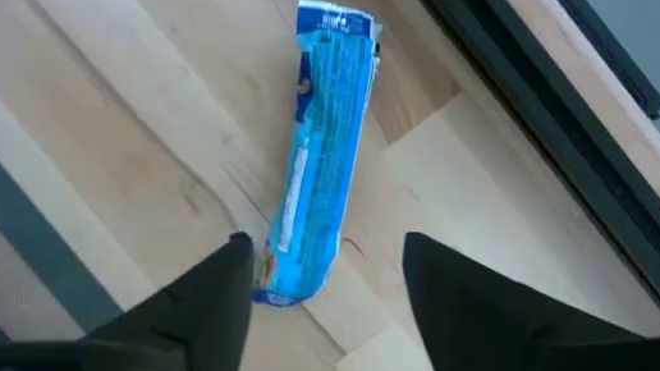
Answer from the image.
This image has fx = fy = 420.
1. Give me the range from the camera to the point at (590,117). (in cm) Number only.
17.0
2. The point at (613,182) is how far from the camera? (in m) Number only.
0.175
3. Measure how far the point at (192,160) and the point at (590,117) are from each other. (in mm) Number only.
170
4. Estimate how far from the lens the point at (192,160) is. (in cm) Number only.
19.7
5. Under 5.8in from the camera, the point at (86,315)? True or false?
False.
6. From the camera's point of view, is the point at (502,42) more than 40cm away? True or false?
False.
